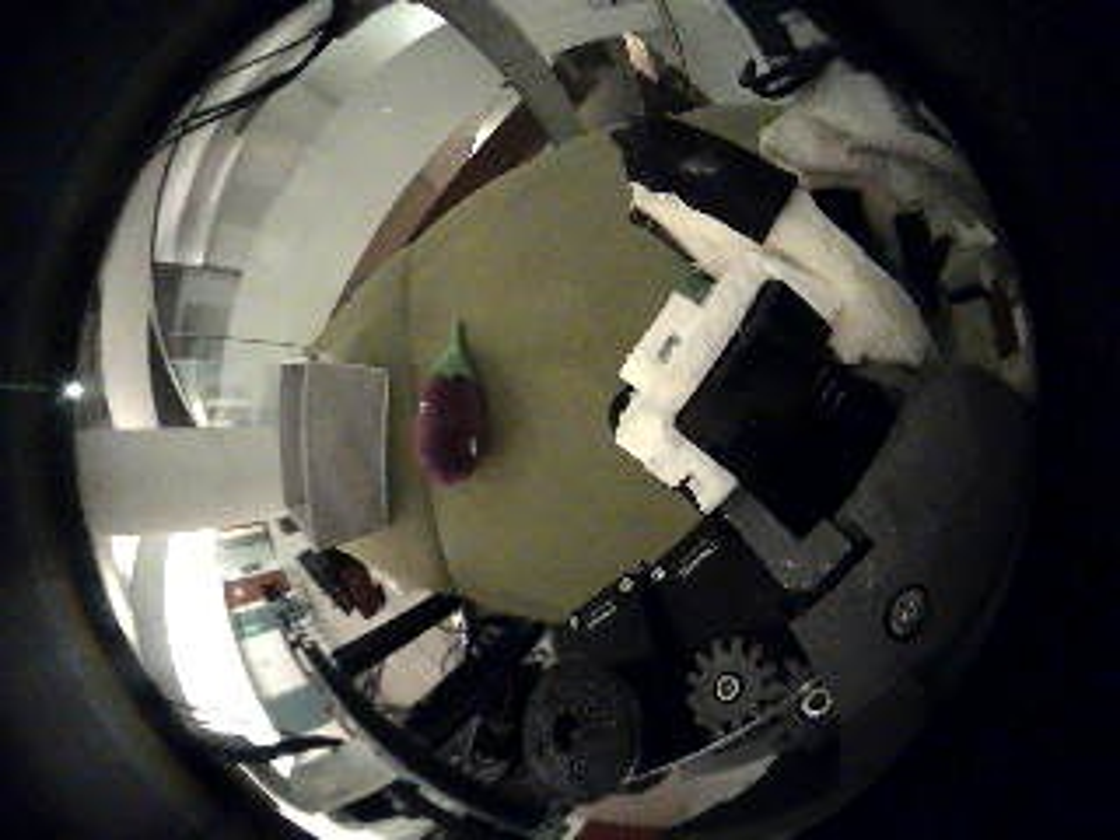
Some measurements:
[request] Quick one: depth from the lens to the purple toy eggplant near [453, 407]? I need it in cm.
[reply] 28.3 centimetres
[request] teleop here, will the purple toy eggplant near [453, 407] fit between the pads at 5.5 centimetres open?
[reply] no
